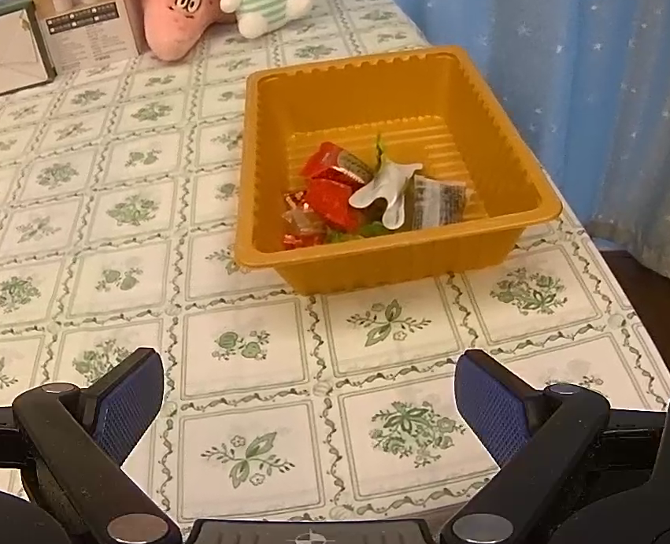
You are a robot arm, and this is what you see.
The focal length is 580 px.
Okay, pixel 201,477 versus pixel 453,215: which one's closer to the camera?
It looks like pixel 201,477 is nearer.
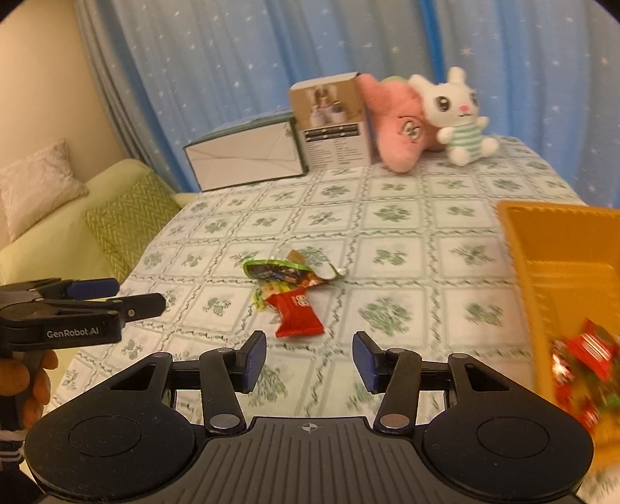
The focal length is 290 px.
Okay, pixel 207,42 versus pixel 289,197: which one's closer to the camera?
It looks like pixel 289,197 is nearer.
